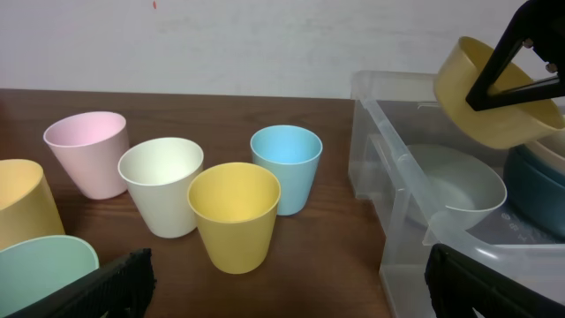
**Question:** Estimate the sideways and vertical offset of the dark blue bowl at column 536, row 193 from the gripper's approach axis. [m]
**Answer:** 0.27 m right, 0.10 m down

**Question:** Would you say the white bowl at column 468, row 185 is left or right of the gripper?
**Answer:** right

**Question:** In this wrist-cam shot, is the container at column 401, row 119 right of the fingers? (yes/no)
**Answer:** yes

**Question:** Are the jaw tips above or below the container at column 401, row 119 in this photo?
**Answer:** below

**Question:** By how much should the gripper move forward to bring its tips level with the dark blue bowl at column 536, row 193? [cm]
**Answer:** 19 cm

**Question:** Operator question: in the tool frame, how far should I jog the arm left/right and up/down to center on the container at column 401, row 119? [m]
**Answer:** 0.15 m right, 0.04 m down

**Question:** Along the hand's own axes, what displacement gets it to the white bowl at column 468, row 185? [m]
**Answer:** 0.23 m right, 0.11 m down, 0.24 m forward

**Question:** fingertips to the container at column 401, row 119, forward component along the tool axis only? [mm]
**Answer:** 286 mm

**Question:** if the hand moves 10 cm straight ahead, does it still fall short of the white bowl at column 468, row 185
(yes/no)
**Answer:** yes

